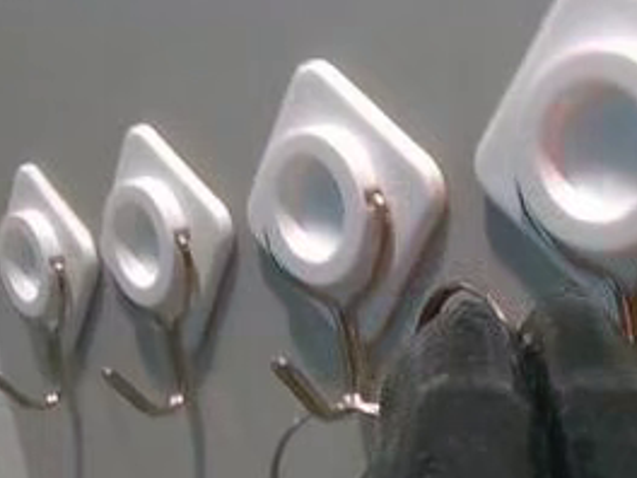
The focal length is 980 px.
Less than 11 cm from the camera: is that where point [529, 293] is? No.
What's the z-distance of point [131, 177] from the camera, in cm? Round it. I'd say 23 cm.
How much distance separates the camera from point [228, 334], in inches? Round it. Close to 9 in.
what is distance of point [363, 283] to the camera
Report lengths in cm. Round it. 18 cm.
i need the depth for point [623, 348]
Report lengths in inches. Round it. About 3 in.
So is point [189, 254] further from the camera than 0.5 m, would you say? No.
